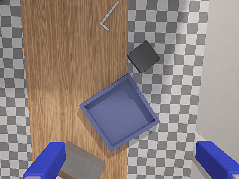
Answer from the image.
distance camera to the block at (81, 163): 0.35 metres
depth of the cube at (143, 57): 0.30 metres
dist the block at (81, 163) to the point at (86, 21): 0.29 metres
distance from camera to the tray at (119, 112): 0.36 metres
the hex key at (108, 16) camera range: 0.33 metres
